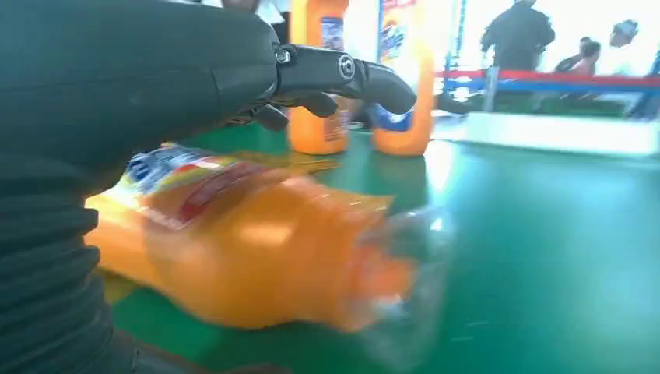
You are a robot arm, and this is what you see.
* **depth of the point at (614, 104):** 5 ft
* **depth at the point at (623, 115):** 5 ft
